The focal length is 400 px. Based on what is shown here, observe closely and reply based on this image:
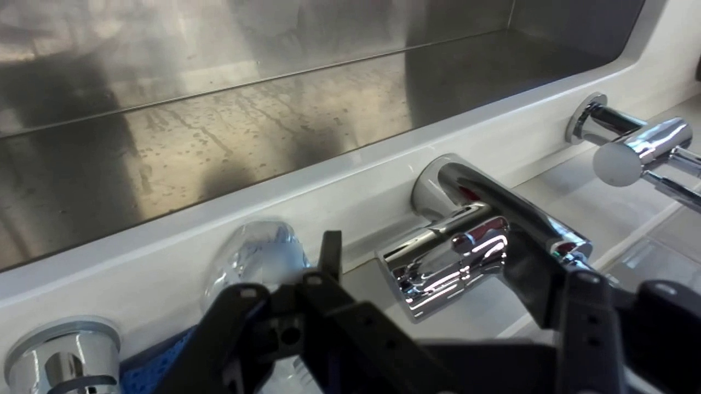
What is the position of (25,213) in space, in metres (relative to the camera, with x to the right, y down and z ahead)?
(-0.176, 0.008, 0.215)

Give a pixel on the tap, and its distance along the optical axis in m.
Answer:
(504, 206), 0.256 m

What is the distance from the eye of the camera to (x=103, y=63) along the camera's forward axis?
28.6cm

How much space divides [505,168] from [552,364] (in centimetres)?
29.2

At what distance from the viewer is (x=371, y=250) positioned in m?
0.304

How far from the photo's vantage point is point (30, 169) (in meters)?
0.248

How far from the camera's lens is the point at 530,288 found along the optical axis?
0.142m

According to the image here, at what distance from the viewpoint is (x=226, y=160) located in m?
0.259

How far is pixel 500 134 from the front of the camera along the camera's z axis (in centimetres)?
32.1

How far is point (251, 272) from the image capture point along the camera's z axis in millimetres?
218

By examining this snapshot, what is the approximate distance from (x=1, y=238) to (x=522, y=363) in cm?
24.1

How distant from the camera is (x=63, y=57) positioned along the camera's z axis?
0.272 metres

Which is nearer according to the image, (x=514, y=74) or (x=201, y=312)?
(x=201, y=312)

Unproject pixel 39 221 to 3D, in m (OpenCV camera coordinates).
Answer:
(-0.164, 0.012, 0.211)

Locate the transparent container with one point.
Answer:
(254, 247)

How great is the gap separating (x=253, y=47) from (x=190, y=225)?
19.7cm

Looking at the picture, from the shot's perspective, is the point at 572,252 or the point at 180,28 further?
the point at 180,28

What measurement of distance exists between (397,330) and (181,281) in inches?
6.32
